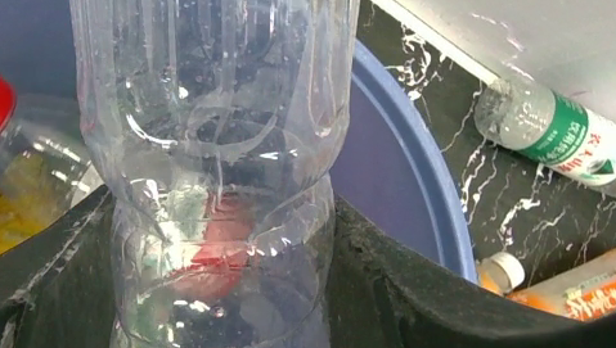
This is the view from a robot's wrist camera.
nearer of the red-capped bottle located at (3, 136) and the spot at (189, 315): The spot at (189, 315)
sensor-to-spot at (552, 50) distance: 512 mm
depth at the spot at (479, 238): 547 mm
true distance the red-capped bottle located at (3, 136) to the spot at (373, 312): 168 mm
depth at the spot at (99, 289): 113 mm
